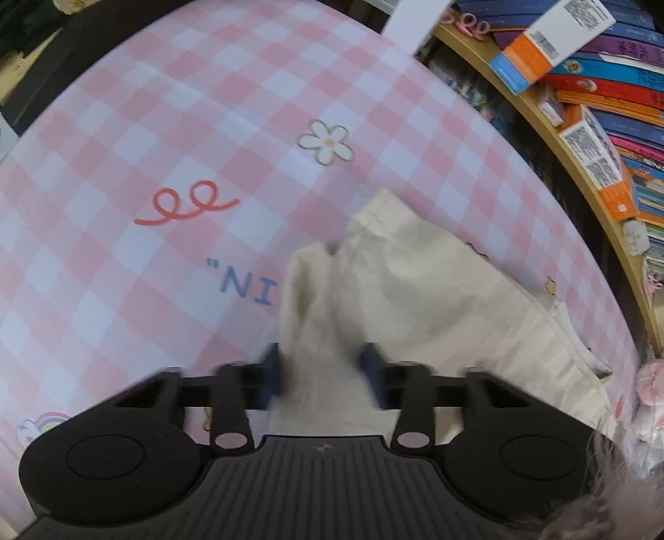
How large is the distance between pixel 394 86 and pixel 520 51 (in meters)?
0.131

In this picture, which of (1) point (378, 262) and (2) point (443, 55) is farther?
(2) point (443, 55)

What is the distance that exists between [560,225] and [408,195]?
203 millimetres

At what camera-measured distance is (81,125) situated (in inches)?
6.11

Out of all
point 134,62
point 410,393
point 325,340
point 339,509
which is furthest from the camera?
point 134,62

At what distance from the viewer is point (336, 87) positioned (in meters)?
0.210

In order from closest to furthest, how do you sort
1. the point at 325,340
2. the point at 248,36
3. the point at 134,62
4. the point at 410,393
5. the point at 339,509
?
the point at 339,509
the point at 410,393
the point at 325,340
the point at 134,62
the point at 248,36

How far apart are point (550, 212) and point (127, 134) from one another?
1.268 ft

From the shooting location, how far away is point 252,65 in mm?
196

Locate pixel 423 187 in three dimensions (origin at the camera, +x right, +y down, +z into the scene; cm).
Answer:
(7.5, -6.5, 21.3)

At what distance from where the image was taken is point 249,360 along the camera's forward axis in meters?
0.163

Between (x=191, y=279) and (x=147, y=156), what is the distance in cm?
8.8

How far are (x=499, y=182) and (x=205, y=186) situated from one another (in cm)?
24.4

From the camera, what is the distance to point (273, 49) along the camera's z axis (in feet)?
0.667

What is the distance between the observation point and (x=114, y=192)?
0.517 feet

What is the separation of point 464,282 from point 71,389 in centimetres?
24.7

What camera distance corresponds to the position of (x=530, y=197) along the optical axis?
249mm

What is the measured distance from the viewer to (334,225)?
0.190 metres

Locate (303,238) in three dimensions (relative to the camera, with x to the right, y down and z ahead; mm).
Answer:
(-11, -22, 183)

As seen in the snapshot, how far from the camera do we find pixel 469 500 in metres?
0.039

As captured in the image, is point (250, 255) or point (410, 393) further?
point (250, 255)

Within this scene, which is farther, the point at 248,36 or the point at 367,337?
the point at 248,36

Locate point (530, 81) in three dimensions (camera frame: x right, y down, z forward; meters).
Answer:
(0.194, -0.180, 0.194)
